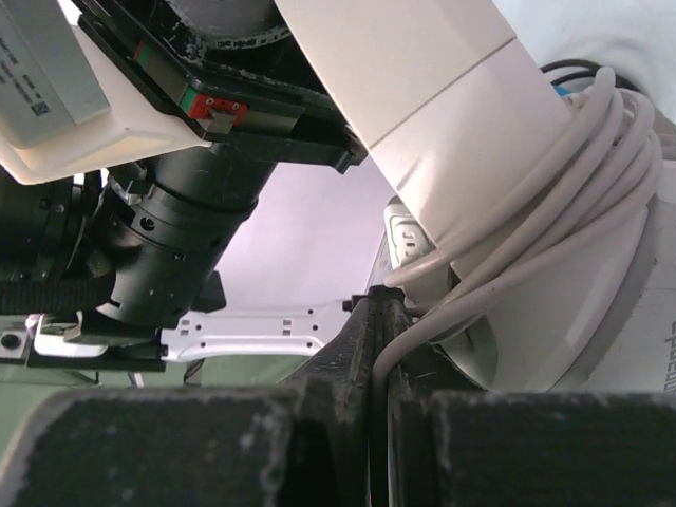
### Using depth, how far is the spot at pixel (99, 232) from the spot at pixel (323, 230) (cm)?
Around 60.5 centimeters, point to point.

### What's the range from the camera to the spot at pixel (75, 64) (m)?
Depth: 0.103 meters.

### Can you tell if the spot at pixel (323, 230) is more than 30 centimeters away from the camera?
Yes.

